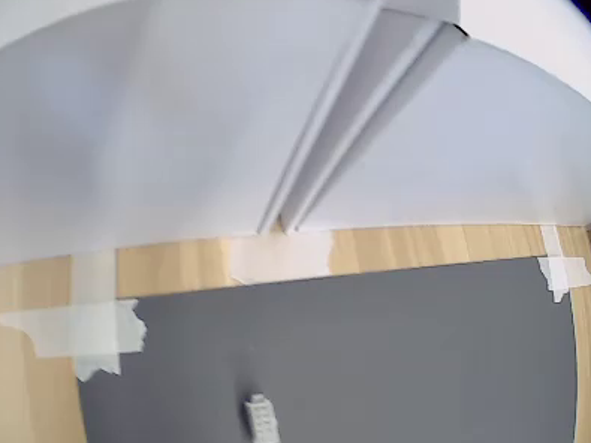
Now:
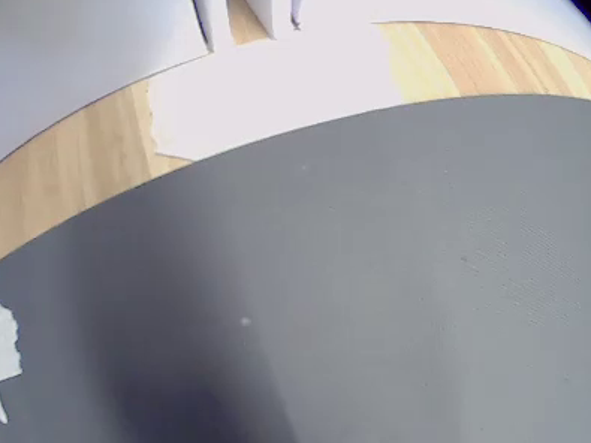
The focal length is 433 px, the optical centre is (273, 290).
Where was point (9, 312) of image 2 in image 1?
[142, 322]
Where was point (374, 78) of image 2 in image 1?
[322, 262]
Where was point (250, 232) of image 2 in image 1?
[260, 317]
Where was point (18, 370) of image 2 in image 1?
[139, 349]
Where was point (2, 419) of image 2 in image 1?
[115, 372]
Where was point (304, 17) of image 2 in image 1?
[301, 227]
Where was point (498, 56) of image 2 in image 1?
[396, 246]
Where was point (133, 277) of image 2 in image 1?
[211, 323]
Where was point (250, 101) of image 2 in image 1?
[269, 263]
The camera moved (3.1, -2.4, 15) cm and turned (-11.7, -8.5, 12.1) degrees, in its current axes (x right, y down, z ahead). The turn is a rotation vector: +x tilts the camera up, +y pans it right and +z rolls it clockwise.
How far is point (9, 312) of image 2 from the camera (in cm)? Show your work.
Same point in image 1: (142, 322)
Lens distortion: too large to triangulate
Estimated depth ≈ 9.0 cm
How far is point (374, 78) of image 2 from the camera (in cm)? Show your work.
Same point in image 1: (322, 262)
Lens distortion: too large to triangulate
Estimated depth ≈ 8.9 cm
